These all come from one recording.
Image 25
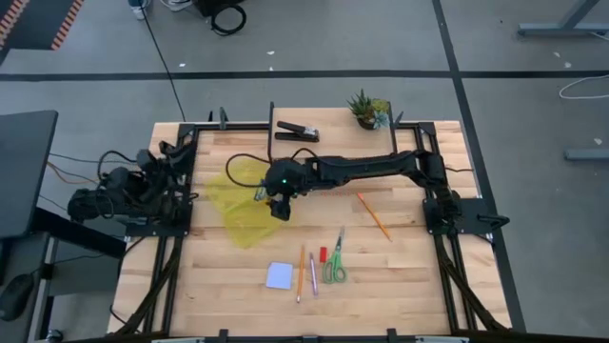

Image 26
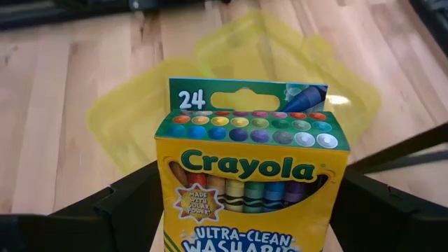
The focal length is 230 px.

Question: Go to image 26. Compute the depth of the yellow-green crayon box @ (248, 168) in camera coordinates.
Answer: 7.5 centimeters.

